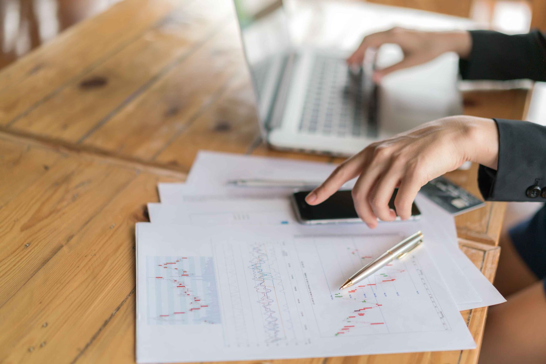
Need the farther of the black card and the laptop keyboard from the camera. The laptop keyboard
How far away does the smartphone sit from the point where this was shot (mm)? Roughly 781 mm
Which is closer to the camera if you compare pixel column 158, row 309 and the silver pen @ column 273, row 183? Pixel column 158, row 309
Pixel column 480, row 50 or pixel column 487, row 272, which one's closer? Pixel column 487, row 272
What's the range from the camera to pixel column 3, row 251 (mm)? Roughly 715 mm
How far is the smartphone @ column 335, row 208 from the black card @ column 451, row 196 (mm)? Roughly 139 mm
